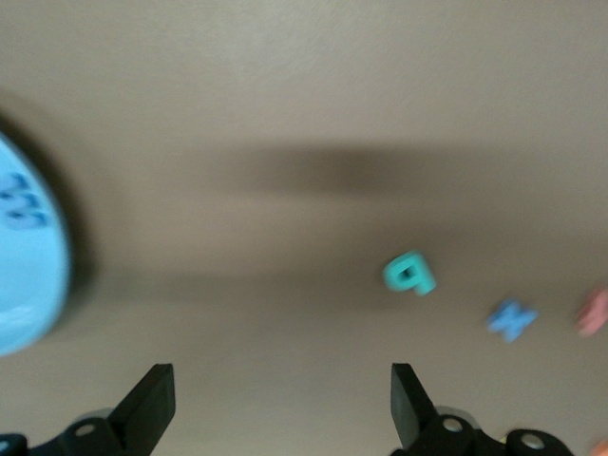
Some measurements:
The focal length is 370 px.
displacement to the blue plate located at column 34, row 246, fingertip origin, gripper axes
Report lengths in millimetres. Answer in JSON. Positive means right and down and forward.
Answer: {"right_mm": -180, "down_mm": -44, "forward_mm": 94}
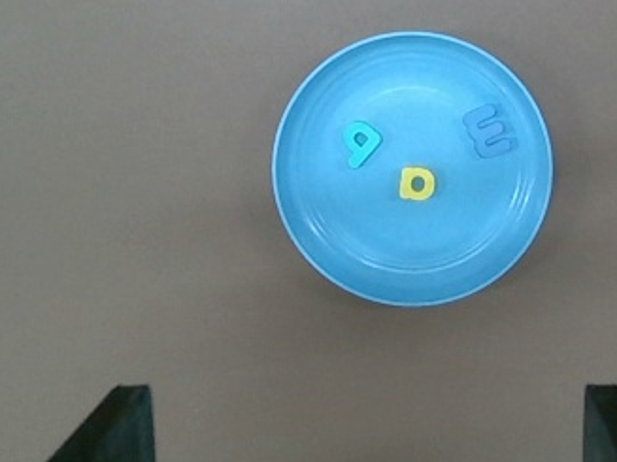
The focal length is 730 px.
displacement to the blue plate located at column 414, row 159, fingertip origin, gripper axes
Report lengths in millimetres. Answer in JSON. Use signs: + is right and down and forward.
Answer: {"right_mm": 7, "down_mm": -5, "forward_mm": 370}
